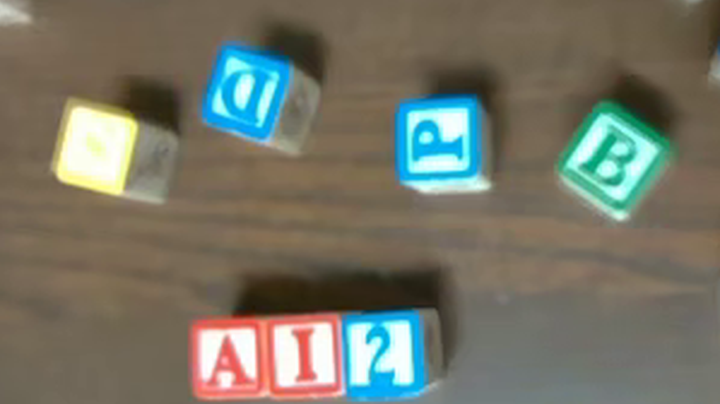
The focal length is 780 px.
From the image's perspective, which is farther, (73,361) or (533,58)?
(73,361)

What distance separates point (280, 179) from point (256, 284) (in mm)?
45

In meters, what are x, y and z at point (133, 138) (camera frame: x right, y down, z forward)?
(-0.085, -0.024, 0.327)

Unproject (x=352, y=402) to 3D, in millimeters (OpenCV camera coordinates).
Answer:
(-2, 81, 315)

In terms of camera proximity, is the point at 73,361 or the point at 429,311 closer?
the point at 429,311

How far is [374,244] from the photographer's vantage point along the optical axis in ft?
1.049

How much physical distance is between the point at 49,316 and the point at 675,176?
0.272m

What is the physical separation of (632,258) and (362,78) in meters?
0.131

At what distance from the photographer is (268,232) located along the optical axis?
33.6 cm

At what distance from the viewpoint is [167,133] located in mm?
345

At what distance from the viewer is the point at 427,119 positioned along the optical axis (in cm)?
28.6

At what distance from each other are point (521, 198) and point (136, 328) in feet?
0.569

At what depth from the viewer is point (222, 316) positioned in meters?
0.339

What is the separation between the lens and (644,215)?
0.933ft

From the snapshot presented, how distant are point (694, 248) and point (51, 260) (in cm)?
27.3

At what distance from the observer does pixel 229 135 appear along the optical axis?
1.138 feet

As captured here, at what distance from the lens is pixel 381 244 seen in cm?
31.9

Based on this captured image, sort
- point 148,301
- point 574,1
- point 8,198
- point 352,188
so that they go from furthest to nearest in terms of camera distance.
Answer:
point 8,198 > point 148,301 > point 352,188 > point 574,1

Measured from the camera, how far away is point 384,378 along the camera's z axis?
28.1 centimetres

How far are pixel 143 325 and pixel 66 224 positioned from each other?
0.189 ft

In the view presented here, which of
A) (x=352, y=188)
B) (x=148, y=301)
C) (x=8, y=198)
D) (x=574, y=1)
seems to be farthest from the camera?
(x=8, y=198)

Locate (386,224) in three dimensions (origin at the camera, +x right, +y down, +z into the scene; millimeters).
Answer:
(12, 9, 319)

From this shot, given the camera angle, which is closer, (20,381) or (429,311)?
(429,311)
